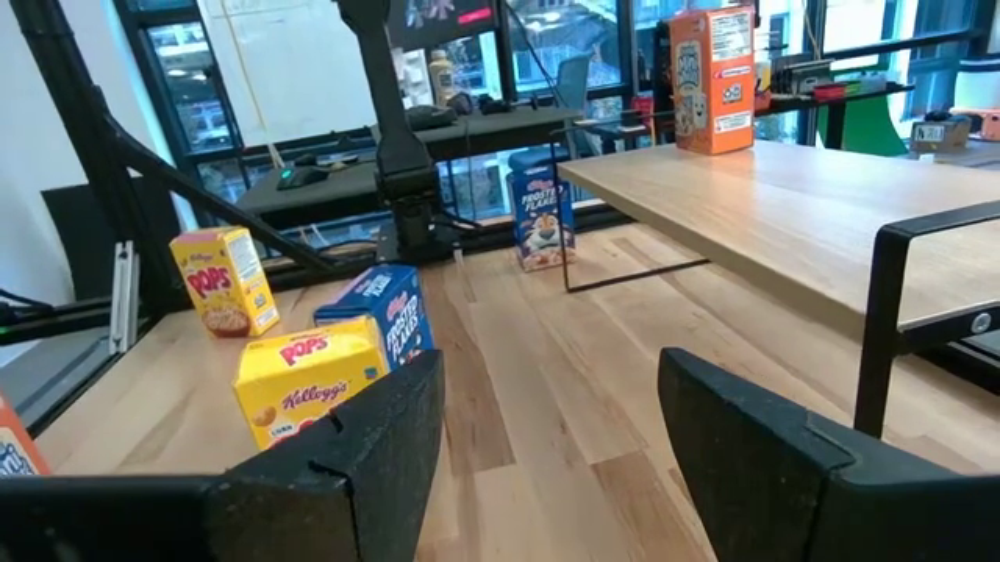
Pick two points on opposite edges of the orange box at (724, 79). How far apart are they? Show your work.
Real span ≈ 7.0 cm
Opposite edges: (674, 83), (753, 78)
Span in the image = √((753 − 674)² + (83 − 78)²) = 79 px
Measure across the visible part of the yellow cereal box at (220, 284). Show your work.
Real span ≈ 8.5 cm
Opposite edges: (191, 296), (261, 268)
Span in the image = √((261 − 191)² + (296 − 268)²) = 75 px
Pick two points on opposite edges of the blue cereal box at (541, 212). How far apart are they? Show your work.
Real span ≈ 12.7 cm
Opposite edges: (536, 167), (548, 265)
Span in the image = √((548 − 536)² + (265 − 167)²) = 99 px
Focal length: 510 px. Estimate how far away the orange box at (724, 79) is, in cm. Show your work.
Depth = focal length × real span / span in the image = 510 × 7.0 / 79 = 45.2 cm
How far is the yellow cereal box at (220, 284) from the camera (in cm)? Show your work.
Depth = focal length × real span / span in the image = 510 × 8.5 / 75 = 57.8 cm
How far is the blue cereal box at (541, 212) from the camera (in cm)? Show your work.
Depth = focal length × real span / span in the image = 510 × 12.7 / 99 = 65.4 cm
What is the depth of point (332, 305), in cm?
31.7
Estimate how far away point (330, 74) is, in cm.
316.6
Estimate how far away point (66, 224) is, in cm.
198.7
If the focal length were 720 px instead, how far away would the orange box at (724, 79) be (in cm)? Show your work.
Depth = focal length × real span / span in the image = 720 × 7.0 / 79 = 63.8 cm
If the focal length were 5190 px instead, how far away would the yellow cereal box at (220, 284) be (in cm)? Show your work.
Depth = focal length × real span / span in the image = 5190 × 8.5 / 75 = 588.2 cm
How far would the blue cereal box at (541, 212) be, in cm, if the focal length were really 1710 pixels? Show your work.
Depth = focal length × real span / span in the image = 1710 × 12.7 / 99 = 219.4 cm
